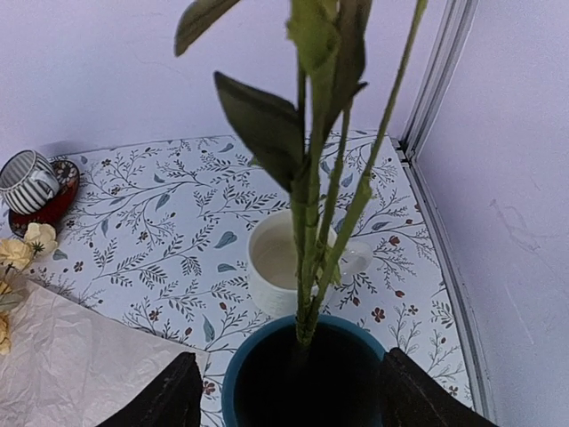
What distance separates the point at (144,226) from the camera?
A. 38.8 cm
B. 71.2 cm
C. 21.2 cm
A
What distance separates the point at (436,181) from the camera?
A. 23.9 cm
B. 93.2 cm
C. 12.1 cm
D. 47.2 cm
D
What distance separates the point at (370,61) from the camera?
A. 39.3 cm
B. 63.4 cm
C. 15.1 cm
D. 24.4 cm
A
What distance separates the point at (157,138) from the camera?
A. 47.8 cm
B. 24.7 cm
A
